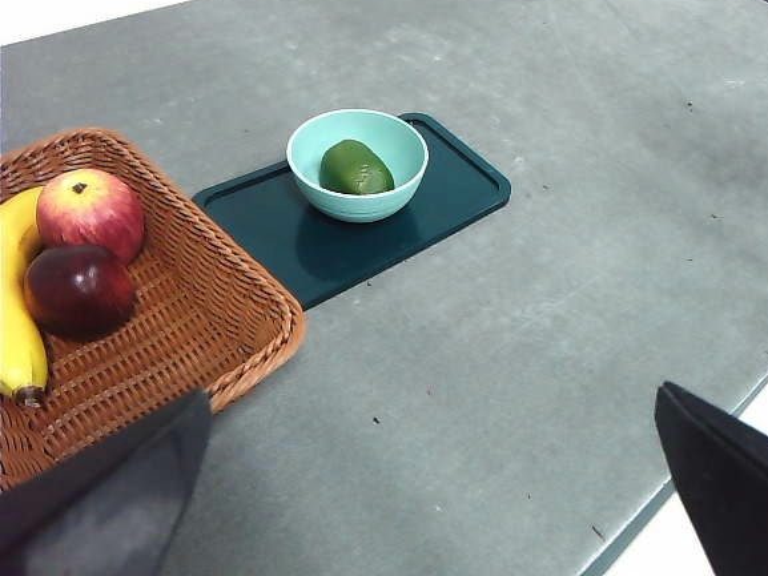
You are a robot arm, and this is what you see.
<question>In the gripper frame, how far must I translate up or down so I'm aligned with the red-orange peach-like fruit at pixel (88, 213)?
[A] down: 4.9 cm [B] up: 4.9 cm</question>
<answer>A</answer>
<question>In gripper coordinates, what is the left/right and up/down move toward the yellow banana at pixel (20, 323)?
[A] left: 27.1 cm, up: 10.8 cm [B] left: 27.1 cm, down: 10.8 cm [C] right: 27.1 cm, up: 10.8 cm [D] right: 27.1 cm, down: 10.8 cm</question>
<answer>B</answer>
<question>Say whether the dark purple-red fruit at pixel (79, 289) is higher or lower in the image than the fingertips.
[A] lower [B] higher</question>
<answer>B</answer>
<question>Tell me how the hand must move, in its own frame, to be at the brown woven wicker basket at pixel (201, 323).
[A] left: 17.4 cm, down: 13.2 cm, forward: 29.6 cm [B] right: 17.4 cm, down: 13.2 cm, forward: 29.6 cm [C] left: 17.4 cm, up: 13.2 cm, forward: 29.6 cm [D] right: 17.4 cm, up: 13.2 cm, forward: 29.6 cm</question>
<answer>A</answer>
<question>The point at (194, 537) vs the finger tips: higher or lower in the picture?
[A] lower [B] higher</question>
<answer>A</answer>
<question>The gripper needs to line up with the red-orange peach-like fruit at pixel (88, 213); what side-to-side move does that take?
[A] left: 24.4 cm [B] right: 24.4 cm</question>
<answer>A</answer>
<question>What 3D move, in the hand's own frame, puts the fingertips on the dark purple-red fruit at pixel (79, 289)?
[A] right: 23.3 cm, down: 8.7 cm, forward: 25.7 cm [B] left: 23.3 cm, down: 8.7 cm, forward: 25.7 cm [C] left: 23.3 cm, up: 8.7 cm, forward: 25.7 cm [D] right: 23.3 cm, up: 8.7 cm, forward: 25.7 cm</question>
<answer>B</answer>
